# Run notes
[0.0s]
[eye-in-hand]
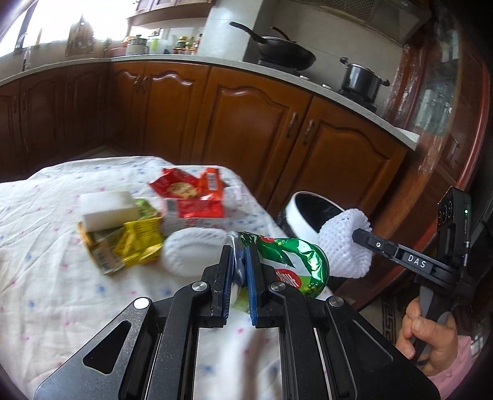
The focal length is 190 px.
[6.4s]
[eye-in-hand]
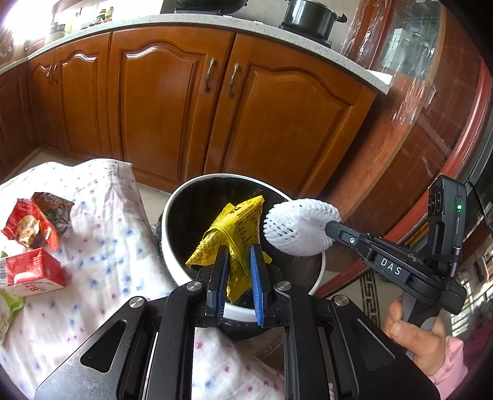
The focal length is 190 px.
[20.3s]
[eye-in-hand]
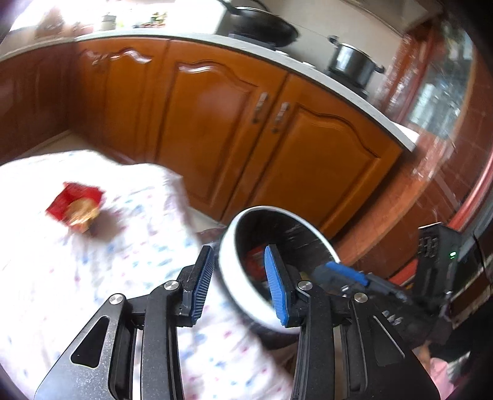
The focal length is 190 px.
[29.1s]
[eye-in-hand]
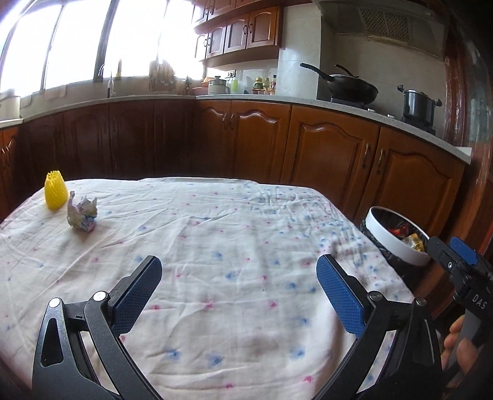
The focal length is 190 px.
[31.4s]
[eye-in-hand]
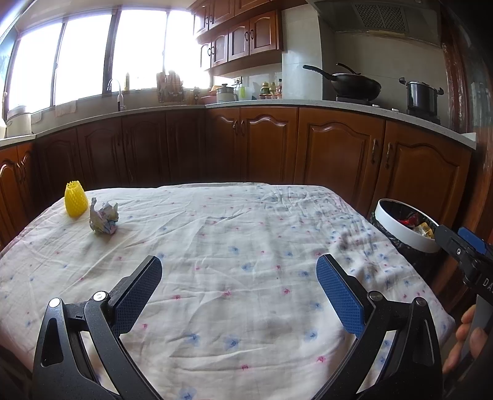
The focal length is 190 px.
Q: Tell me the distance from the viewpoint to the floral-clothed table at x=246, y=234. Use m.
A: 0.310 m
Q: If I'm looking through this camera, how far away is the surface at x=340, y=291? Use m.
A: 0.077 m
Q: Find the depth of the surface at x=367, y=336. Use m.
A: 0.041 m
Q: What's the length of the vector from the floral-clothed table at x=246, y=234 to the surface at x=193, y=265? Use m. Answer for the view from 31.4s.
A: 0.106 m
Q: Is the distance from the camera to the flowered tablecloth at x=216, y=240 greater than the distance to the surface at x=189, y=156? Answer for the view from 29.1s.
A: no
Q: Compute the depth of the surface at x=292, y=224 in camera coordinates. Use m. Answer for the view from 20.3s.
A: 0.328 m
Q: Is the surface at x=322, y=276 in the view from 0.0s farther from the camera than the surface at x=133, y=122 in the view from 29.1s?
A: no
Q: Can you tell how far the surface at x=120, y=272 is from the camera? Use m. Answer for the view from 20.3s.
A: 0.172 m
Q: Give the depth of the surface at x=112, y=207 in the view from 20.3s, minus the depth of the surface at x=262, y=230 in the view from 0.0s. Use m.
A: -0.084 m
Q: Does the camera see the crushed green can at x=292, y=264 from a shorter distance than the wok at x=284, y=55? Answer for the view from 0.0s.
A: yes
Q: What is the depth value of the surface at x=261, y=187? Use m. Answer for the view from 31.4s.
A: 0.499 m
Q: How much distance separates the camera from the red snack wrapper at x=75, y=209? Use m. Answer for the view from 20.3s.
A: 0.170 m
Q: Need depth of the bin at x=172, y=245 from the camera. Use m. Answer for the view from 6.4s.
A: 0.166 m
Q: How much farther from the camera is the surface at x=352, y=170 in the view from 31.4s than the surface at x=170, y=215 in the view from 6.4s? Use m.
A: 0.556 m
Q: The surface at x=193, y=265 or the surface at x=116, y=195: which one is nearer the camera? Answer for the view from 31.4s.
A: the surface at x=193, y=265
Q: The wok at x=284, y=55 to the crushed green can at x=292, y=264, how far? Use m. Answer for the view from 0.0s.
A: 0.950 m
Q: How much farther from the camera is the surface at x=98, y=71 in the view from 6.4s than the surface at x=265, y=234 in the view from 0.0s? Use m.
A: 0.143 m
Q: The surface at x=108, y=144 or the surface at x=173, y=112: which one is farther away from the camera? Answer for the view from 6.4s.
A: the surface at x=108, y=144
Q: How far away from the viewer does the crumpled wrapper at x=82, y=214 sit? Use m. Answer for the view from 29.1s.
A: 0.240 m
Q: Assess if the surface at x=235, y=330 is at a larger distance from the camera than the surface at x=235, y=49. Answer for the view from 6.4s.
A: no
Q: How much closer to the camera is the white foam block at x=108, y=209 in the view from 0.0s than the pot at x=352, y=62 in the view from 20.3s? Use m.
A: 0.303 m
